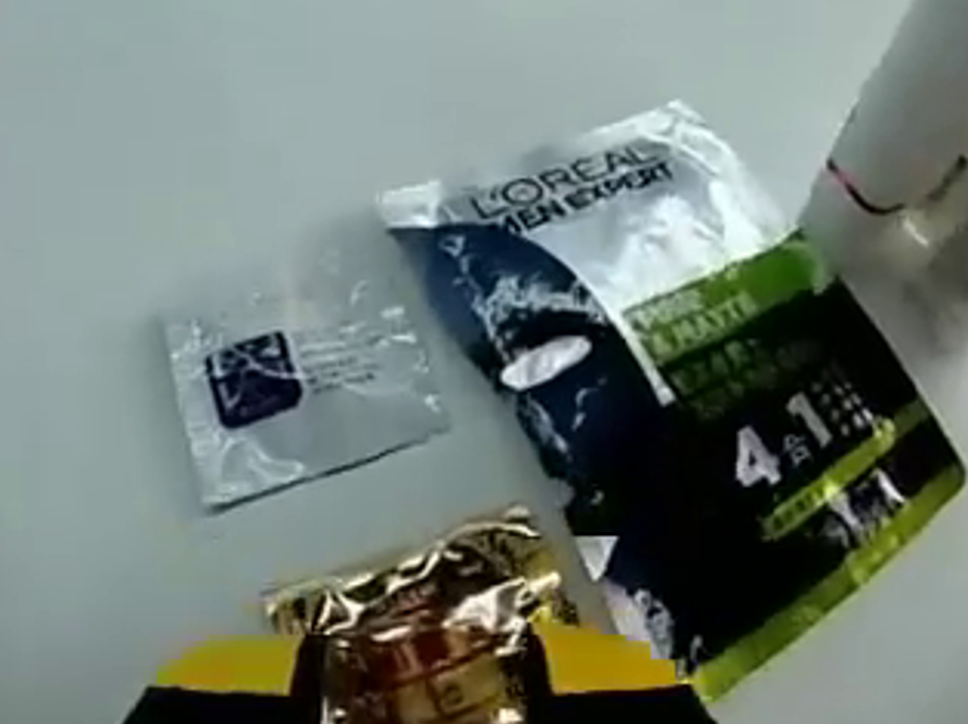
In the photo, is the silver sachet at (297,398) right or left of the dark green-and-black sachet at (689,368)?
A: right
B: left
B
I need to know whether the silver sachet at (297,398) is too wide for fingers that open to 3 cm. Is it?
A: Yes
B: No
A
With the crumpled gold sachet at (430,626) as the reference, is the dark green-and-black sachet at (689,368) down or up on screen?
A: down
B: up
B
